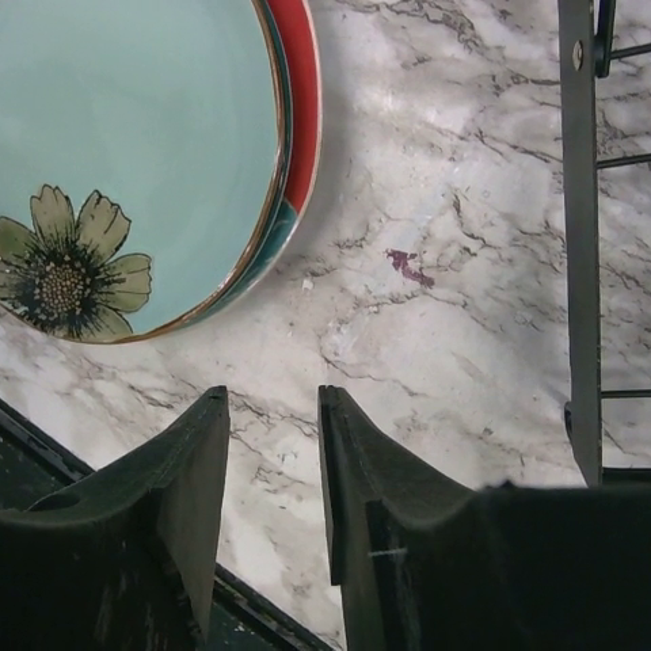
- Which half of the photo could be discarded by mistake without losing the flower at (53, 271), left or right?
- Right
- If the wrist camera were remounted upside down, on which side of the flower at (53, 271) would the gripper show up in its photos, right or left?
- Left
